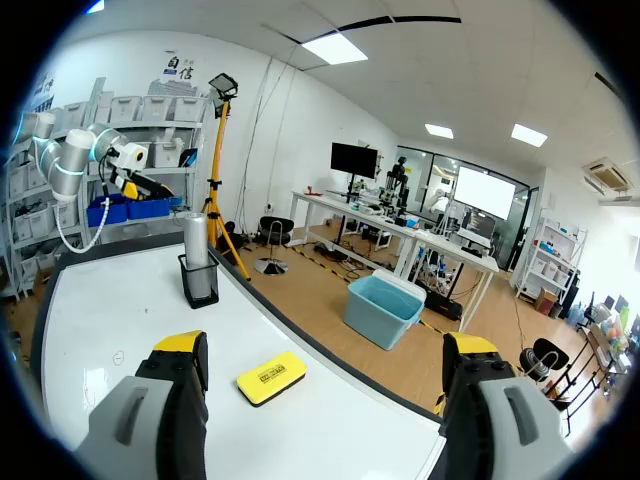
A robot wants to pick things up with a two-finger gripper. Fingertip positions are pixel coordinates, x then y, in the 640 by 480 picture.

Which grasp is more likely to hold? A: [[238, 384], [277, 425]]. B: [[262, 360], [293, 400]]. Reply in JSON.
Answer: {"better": "B", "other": "off_balance"}

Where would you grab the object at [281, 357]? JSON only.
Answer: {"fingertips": [[259, 363], [290, 401]]}

